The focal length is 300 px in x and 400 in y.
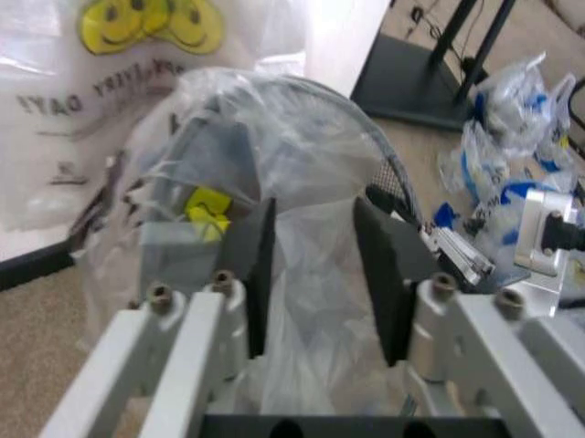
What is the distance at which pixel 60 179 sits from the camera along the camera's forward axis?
0.339 meters

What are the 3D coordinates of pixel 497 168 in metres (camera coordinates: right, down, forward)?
(0.746, -0.153, 1.054)

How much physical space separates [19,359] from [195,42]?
454 millimetres

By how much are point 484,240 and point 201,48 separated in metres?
0.879

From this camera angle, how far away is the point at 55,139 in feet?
1.020

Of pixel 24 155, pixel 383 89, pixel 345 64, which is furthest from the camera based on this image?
pixel 383 89

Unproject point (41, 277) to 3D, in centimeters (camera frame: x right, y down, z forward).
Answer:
(-43.1, 6.9, 51.7)

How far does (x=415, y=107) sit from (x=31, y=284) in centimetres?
120.3

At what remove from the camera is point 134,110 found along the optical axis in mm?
385

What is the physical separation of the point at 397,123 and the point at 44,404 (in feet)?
3.874

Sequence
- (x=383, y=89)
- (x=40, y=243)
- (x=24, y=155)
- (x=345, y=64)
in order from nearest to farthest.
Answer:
(x=24, y=155)
(x=40, y=243)
(x=345, y=64)
(x=383, y=89)

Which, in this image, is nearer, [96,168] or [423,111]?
[96,168]

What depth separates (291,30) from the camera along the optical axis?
0.372 metres

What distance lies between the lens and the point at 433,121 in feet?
3.824

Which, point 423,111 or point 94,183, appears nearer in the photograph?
point 94,183

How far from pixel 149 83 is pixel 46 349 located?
0.367 meters

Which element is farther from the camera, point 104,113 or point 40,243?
point 40,243

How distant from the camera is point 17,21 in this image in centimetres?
25.3

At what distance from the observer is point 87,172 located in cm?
35.2

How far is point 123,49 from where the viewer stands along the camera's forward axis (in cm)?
32.8

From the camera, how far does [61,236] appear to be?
49.6 centimetres

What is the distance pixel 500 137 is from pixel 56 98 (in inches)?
56.55

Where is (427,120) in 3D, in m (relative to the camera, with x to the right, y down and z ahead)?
(0.541, -0.306, 1.157)
